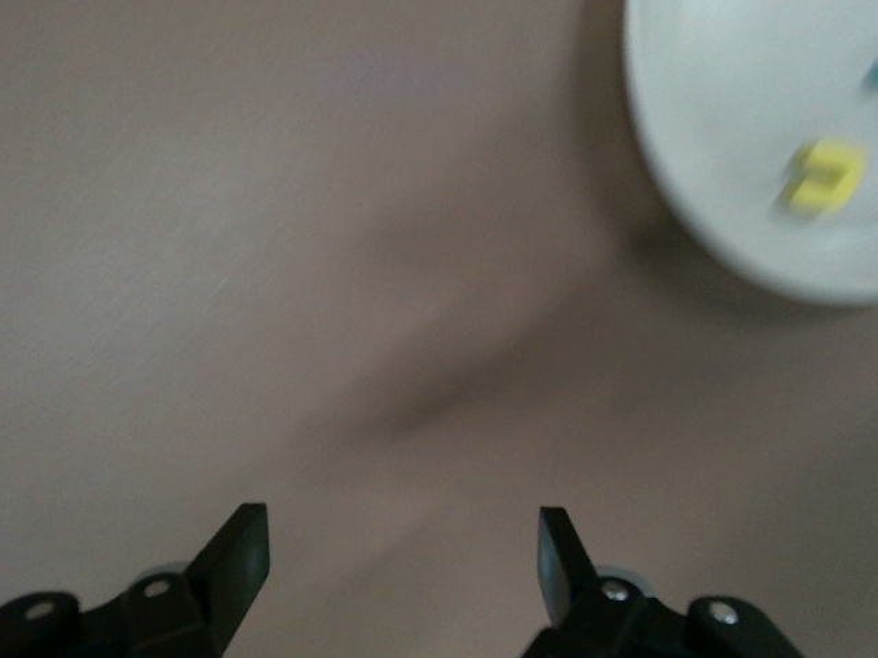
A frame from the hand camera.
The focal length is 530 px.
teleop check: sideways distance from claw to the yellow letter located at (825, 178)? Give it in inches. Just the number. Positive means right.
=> 6.3
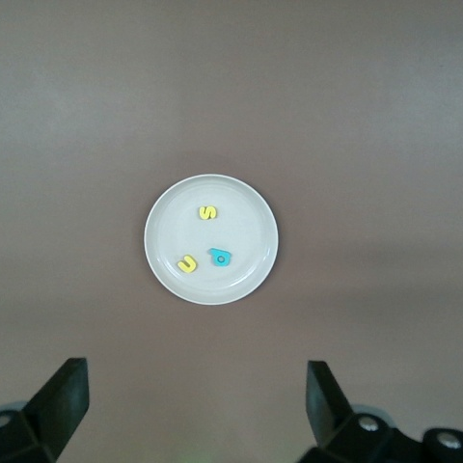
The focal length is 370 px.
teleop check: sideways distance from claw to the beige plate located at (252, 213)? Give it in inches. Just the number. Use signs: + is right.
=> 2.2
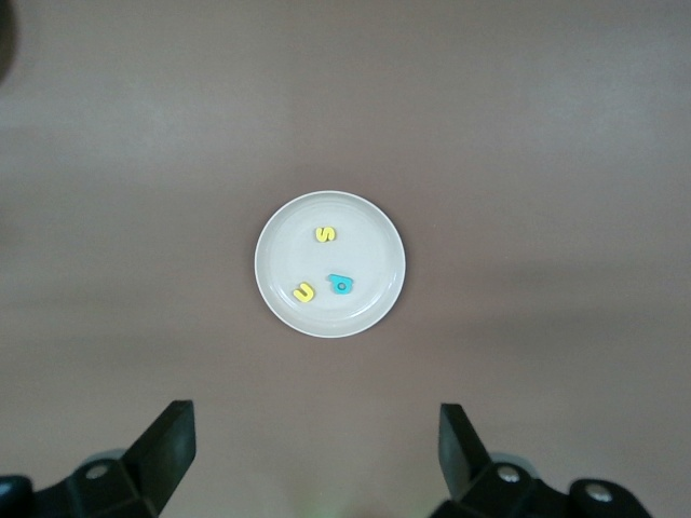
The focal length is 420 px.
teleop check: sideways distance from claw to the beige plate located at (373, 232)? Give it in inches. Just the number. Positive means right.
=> 1.9
